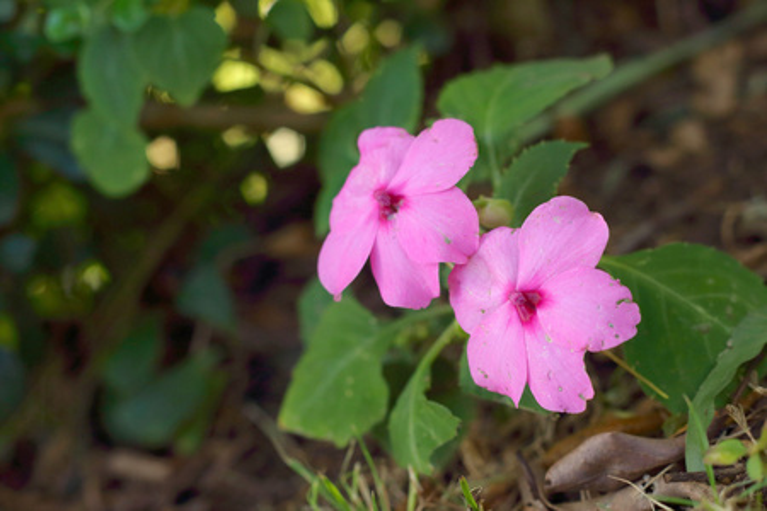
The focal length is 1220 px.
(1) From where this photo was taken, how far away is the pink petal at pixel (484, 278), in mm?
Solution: 229 mm
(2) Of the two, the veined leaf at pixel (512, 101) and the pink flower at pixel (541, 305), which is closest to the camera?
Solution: The pink flower
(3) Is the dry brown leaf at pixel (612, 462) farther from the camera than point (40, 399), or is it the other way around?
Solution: Point (40, 399)
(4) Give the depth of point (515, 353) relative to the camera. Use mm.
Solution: 225 mm
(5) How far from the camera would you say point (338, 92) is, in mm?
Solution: 404 mm
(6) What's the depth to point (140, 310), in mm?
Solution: 418 mm
